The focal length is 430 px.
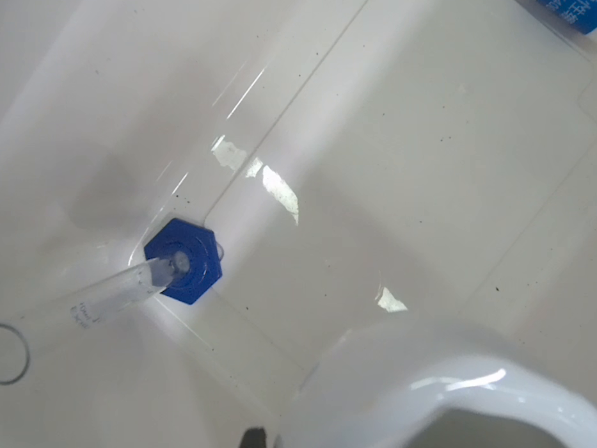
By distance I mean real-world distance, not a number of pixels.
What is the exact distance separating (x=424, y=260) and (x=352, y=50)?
0.111 metres

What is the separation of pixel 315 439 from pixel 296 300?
6.39 inches

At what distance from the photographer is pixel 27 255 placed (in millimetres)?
157

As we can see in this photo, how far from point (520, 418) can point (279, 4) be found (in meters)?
0.187

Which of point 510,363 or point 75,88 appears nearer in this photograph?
point 510,363

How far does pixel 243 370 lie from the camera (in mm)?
238

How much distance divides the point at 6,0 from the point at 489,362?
4.65 inches

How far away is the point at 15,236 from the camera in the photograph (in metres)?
0.147

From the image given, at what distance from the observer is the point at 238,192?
232 millimetres

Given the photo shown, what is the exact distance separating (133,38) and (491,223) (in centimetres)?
18.9

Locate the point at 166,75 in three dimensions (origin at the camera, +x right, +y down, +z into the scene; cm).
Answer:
(-5.0, -5.3, 16.1)

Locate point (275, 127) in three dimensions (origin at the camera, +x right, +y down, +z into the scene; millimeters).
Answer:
(-12, -49, 229)

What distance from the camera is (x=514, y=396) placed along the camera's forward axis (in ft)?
0.230

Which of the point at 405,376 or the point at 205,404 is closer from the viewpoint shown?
the point at 405,376

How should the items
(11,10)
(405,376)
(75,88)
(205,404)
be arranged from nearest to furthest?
1. (405,376)
2. (11,10)
3. (75,88)
4. (205,404)

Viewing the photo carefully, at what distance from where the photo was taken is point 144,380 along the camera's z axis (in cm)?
19.2

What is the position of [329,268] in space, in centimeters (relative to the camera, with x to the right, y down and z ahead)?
(1.7, 2.2, 23.3)

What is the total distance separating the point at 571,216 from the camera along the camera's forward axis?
0.226m

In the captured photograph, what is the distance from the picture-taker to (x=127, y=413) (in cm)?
17.1

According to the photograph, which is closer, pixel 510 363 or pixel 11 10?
pixel 510 363

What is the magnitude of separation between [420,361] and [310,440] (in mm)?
22

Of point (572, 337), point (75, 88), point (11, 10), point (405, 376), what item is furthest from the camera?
point (572, 337)

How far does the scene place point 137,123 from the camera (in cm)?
16.5
